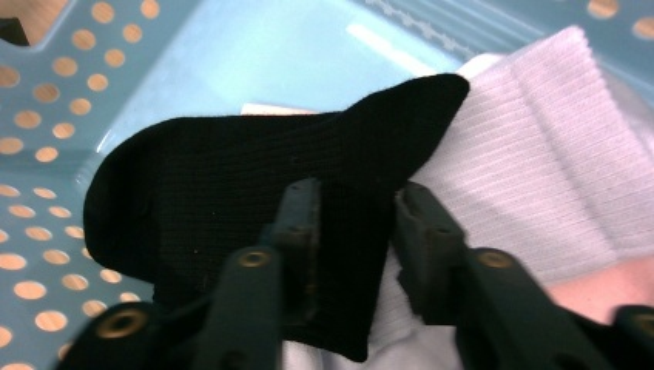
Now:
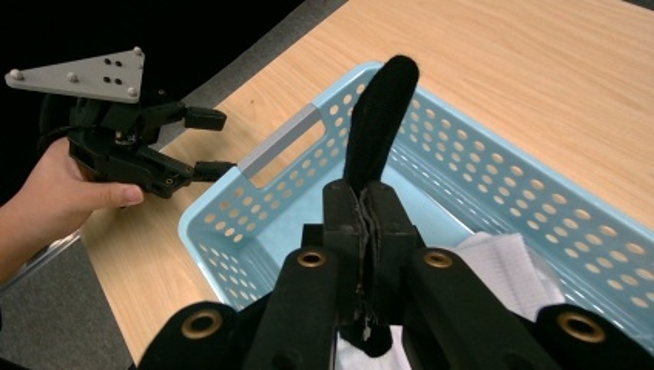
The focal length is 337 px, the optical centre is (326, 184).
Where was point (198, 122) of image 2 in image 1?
out of view
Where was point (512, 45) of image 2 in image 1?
out of view
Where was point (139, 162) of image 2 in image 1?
out of view
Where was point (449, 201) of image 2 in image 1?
[416, 10]
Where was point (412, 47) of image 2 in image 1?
out of view
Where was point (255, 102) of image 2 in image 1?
out of view
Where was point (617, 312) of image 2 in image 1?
out of view
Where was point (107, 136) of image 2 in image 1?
out of view
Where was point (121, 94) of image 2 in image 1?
out of view
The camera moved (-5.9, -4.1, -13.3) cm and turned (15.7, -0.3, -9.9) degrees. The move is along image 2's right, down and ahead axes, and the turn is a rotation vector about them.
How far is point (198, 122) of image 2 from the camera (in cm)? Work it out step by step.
In image 1: out of view, so can't triangulate
Estimated depth ~ 35.3 cm
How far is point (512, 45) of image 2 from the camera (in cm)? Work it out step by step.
In image 1: out of view, so can't triangulate
Estimated depth ~ 35.6 cm
